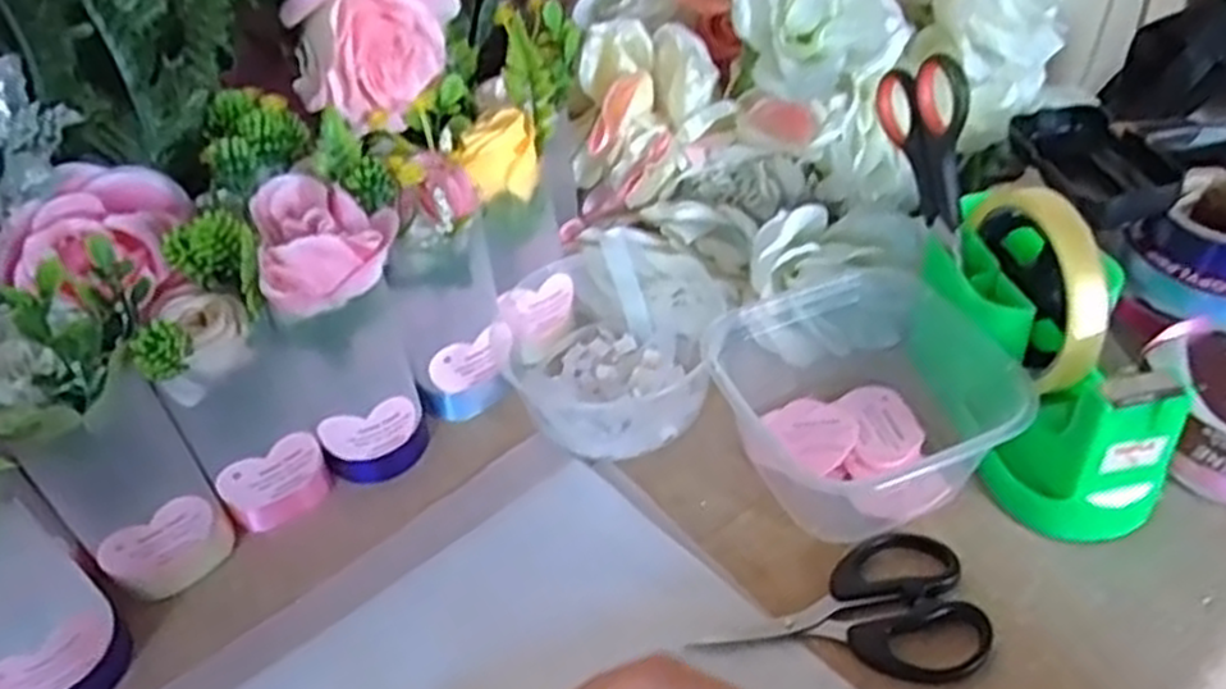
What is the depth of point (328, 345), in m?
0.402
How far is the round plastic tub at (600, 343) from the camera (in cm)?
47.9
